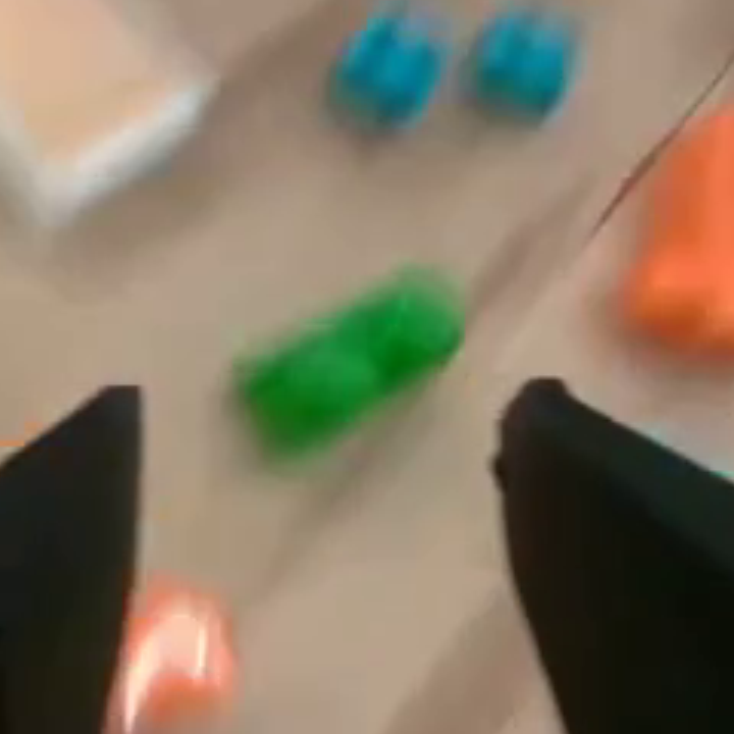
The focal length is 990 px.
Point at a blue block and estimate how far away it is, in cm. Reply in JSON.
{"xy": [530, 41], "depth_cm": 35.7}
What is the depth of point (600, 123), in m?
0.383
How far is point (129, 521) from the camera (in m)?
0.098
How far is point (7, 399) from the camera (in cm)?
27.7
